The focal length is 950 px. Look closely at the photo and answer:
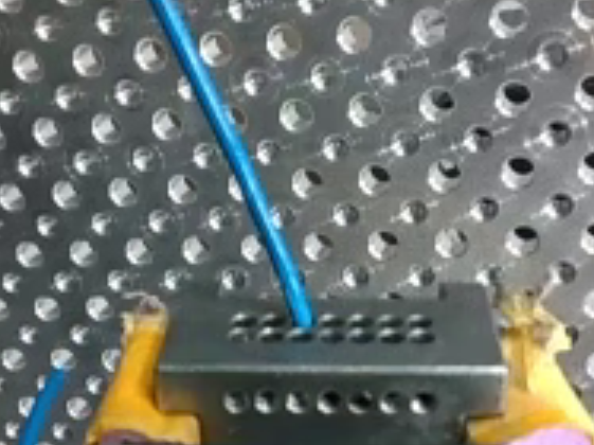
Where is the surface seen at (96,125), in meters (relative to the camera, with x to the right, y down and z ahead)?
(-0.060, -0.029, 0.289)

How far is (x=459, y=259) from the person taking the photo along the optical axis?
27.0cm

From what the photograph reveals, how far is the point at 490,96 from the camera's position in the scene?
24.9 centimetres

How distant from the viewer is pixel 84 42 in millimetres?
277

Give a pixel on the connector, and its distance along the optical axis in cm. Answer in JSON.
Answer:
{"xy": [331, 363], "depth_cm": 11.7}

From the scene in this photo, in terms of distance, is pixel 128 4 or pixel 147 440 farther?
pixel 128 4

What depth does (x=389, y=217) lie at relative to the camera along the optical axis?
27.1 centimetres

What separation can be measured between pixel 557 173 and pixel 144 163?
121 millimetres

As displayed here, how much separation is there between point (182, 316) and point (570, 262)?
0.161 meters

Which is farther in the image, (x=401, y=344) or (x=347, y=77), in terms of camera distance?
(x=347, y=77)

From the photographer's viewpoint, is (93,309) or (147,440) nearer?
(147,440)

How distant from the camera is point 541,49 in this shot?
24.0 cm

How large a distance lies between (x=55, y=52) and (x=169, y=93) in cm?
3.6

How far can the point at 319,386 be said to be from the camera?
0.384ft

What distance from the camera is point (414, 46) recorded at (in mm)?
250

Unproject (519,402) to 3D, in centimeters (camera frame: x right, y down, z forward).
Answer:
(2.9, 2.3, 12.0)

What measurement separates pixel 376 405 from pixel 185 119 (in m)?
0.173

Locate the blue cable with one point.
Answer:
(214,109)

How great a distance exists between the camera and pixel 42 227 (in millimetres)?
309
